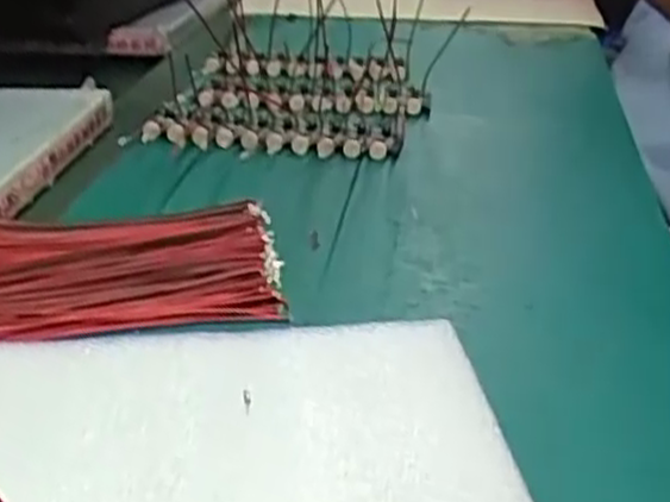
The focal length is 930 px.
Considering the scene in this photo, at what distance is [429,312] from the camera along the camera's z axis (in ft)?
1.318

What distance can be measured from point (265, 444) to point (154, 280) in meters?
0.124

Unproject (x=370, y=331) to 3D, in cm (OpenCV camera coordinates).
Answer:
(1.4, 3.1, 36.0)

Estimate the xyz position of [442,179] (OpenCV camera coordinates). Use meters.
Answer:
(0.059, -0.040, 0.514)

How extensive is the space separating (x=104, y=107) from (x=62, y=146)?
0.062m

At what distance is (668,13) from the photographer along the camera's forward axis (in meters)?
1.092

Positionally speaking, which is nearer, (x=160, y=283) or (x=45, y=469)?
(x=45, y=469)

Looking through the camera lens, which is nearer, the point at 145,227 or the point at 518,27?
the point at 145,227

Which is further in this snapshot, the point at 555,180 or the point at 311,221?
the point at 555,180

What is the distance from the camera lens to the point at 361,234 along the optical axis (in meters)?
0.469

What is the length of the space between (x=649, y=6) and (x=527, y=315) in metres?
0.830

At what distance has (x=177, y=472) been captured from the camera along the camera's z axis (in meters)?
0.288

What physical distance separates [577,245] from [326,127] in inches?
8.11

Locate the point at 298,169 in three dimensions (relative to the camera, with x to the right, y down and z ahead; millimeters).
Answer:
(-21, -47, 533)

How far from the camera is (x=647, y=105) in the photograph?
109.4 cm

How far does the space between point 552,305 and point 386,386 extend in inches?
4.31

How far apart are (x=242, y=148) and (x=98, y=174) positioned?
9.0 cm

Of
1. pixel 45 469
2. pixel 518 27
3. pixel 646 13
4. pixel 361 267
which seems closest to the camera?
pixel 45 469

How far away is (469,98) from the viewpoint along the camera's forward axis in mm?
660

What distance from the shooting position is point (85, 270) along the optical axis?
1.324 feet

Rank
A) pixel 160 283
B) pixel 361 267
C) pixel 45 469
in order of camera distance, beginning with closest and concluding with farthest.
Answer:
pixel 45 469
pixel 160 283
pixel 361 267

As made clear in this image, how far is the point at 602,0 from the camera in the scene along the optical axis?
3.675 feet

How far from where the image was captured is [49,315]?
383 mm
